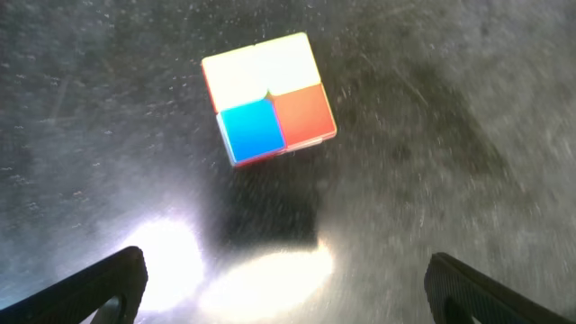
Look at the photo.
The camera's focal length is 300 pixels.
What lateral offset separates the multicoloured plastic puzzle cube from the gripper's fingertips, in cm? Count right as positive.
-0.7

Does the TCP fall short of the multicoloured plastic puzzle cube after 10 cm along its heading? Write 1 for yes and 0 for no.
0

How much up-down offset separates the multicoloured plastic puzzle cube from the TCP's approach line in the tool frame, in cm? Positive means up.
+2.9

